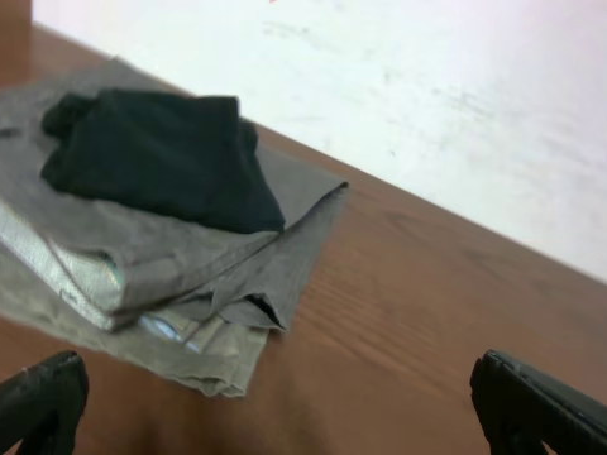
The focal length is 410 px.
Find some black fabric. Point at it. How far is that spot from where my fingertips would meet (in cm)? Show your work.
Where the fingertips would meet: at (278, 373), depth ≈ 9.5 cm
Black fabric: at (154, 153), depth ≈ 30.1 cm
Forward = object depth - fingertip depth = 30.1 - 9.5 = 20.6 cm
Right of the fingertips ≈ -9.3 cm
Down from the fingertips ≈ -8.9 cm
Straight-line distance = √(forward² + right² + down²) = √(20.6² + (-9.3)² + (-8.9)²) = 24.3 cm
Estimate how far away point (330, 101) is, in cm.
56.8
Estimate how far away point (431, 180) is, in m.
0.589
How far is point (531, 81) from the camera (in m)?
0.499
